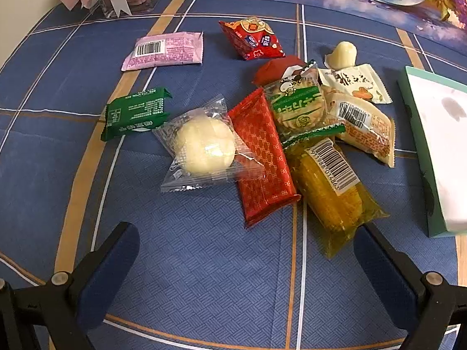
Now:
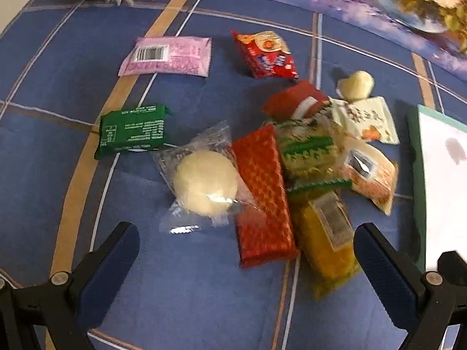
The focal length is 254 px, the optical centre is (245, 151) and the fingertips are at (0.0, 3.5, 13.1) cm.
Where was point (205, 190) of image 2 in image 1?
[203, 147]
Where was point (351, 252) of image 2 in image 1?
[357, 196]
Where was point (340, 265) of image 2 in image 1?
[347, 211]
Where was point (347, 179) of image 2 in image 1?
[340, 125]
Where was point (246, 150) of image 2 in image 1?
[240, 114]
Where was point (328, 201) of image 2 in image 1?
[324, 146]
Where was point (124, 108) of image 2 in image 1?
[128, 95]
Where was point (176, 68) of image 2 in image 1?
[172, 58]
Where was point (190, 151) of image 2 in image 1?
[187, 117]
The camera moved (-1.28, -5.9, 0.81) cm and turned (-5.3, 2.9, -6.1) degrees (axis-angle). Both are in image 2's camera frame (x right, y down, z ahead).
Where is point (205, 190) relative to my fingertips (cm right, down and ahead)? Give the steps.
In image 1: (203, 147)
Lens distortion: small
Corrected for the turn = (203, 147) rotated by (5.3, -2.9, 6.1) degrees = (191, 118)
Disparity in y = 118 - 190 = -72 px
Pixels from centre = 118 - 151 = -33 px
Depth = (focal length · move down - pixels from centre · move ahead) / disparity = (254 · (-5.9) - (-33) · 0.81) / (-72) = (-1498.6 - (-26.73)) / (-72) = -1471.87 / (-72) = 20.4 cm
Right of the camera = (x - centre x) · depth / focal length = (205 - 245) · 20.4 / 254 = -3.2 cm
Down from the camera = (y - centre y) · depth / focal length = (190 - 151) · 20.4 / 254 = 3.1 cm
Offset = (right, down, depth) - fingertips = (-3.2, 3.1, 20.4) - (0.0, 3.5, 13.1) = (-3.2, -0.4, 7.3) cm
Between the fingers? no
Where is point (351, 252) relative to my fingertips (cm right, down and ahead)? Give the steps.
In image 1: (357, 196)
Lens distortion: too large to triangulate
Depth by eye ≈ 19.2 cm
Right of the camera ≈ 9.1 cm
Down from the camera ≈ 8.7 cm
Offset = (right, down, depth) - fingertips = (9.1, 8.7, 19.2) - (0.0, 3.5, 13.1) = (9.1, 5.2, 6.1) cm
Between the fingers? no
